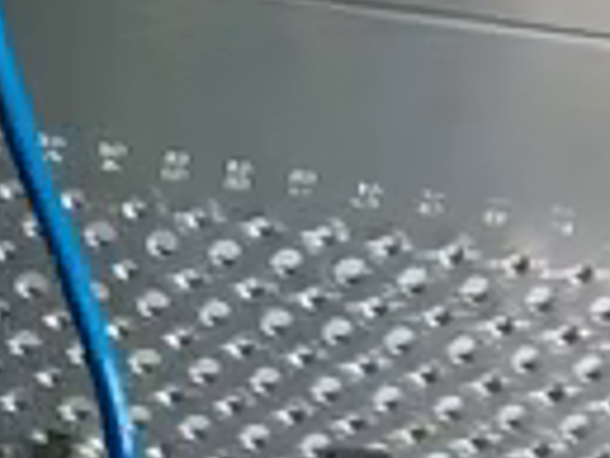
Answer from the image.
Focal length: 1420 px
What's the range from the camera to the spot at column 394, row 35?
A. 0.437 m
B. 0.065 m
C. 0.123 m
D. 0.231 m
A
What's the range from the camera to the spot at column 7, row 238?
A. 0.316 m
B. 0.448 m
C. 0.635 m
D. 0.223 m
B
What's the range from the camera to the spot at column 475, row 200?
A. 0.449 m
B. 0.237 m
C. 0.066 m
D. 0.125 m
A
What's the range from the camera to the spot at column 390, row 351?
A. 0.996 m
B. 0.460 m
B
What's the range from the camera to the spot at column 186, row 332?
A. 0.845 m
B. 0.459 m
B
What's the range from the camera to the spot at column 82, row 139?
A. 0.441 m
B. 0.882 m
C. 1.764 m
A
